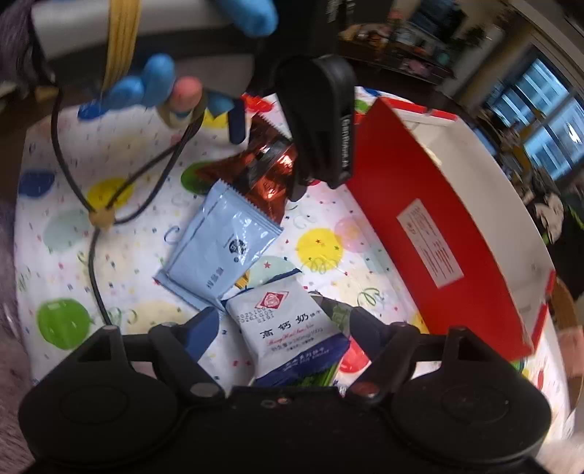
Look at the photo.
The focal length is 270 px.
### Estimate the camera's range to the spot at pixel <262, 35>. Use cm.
9.4

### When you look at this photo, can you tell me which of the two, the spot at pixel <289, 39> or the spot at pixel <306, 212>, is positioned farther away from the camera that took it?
spot at pixel <306, 212>

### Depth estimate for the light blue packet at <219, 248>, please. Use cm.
18.0

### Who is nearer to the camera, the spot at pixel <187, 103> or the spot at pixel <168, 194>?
spot at pixel <187, 103>

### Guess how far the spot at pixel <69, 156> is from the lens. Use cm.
19.8

